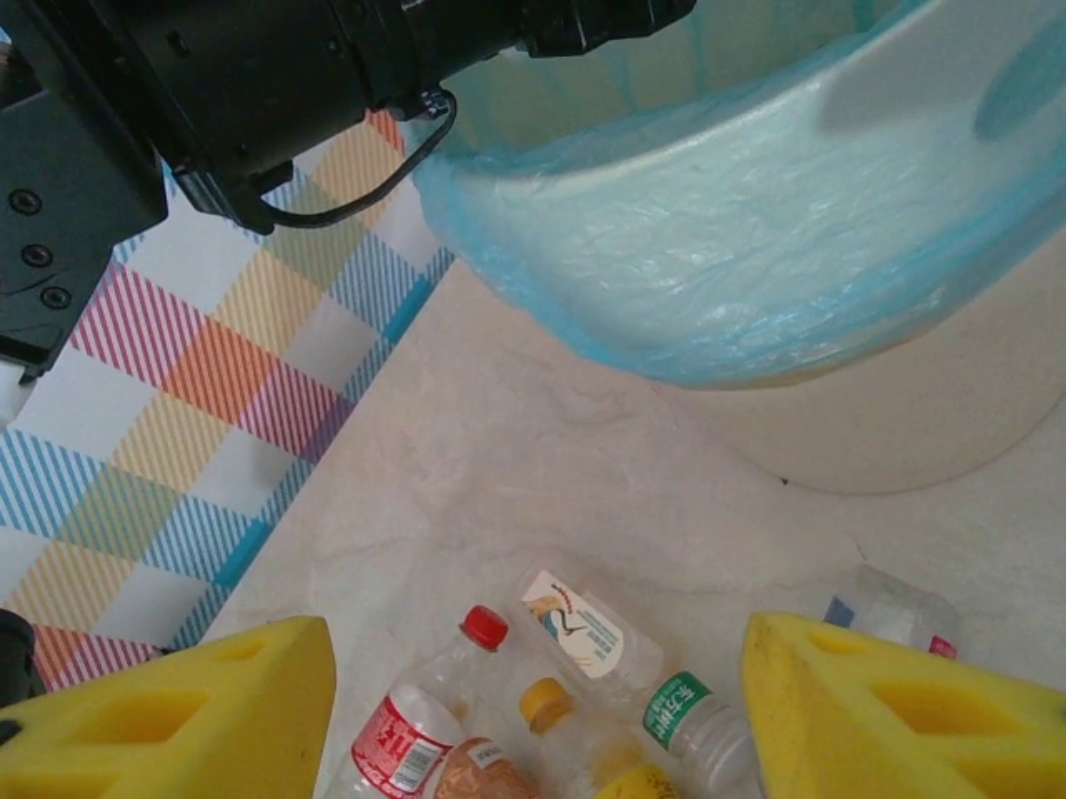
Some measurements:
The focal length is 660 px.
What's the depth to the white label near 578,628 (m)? 0.384 meters
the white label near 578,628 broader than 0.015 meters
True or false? true
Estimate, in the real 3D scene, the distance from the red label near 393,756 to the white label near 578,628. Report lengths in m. 0.153 meters
